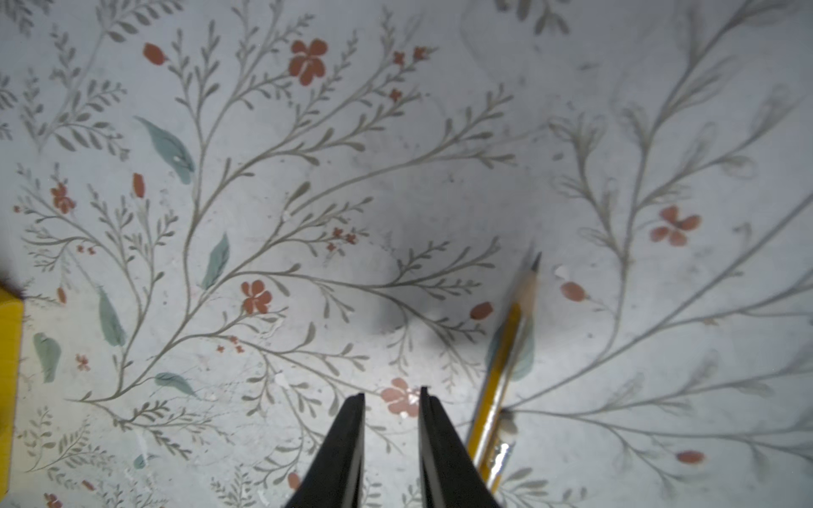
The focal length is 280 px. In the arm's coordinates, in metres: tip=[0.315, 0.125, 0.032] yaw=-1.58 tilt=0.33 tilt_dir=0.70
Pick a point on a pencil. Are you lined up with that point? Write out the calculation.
Pencil: at (484, 427)
Where the gripper would land: (408, 369)
Offset right in the picture ≈ 0.031 m
Offset up in the picture ≈ -0.016 m
Picture right, in the arm's axes = (cos(yaw), sin(yaw)) = (cos(-1.58), sin(-1.58)) = (-0.009, -1.000)
Picture up, in the arm's axes = (-sin(yaw), cos(yaw)) = (1.000, -0.009)
Move = offset right · picture right + offset up · picture up = 0.031 · (-0.009, -1.000) + (-0.016) · (1.000, -0.009) = (-0.016, -0.031) m
Goal = tip + move = (0.315, 0.125) + (-0.016, -0.031) = (0.299, 0.094) m
Length of the move = √((-0.016)² + (-0.031)²) = 0.035 m
Lined up (within 0.02 m)? 0.035 ≥ 0.02, so no
